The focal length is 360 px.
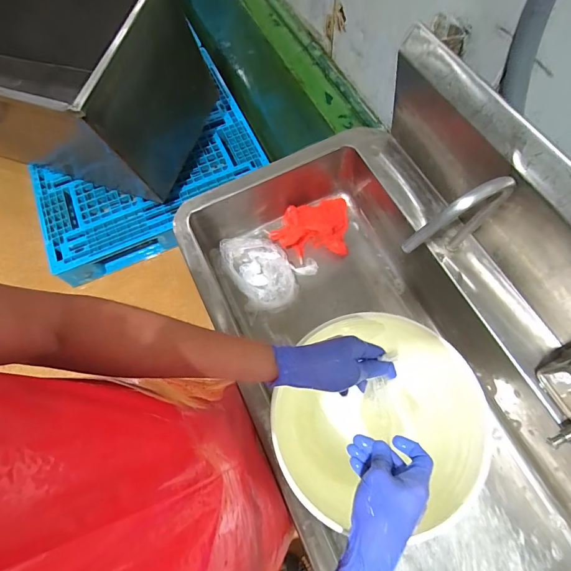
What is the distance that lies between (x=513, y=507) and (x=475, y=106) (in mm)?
762

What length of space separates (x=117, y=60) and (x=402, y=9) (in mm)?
860

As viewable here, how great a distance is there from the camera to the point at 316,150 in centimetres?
83.1

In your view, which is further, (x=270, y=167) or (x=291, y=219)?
(x=291, y=219)

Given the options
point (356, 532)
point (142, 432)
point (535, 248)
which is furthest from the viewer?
point (535, 248)

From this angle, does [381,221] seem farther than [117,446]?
Yes

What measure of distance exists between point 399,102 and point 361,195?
296mm

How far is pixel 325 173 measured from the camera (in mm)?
913

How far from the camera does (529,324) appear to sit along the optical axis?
0.646 metres

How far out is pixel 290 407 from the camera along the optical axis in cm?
77.3

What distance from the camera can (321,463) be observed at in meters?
0.740

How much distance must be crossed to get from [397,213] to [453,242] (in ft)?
0.976

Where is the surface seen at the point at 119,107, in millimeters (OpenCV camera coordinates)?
(-539, -575, 1152)

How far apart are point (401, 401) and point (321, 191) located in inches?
22.40

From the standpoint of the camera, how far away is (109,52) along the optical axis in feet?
3.561

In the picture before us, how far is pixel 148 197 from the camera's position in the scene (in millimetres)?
1645

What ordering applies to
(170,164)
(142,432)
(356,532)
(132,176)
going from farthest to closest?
(132,176) → (170,164) → (356,532) → (142,432)

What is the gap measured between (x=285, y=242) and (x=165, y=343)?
21.73 inches

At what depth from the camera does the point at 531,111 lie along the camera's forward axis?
0.595m

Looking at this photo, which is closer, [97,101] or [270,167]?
[270,167]

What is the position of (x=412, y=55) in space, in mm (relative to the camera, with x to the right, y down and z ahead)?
(223, -404, 625)

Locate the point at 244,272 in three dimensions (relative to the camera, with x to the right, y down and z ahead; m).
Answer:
(-0.103, -0.034, 0.900)

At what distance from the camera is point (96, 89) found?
1.100 metres
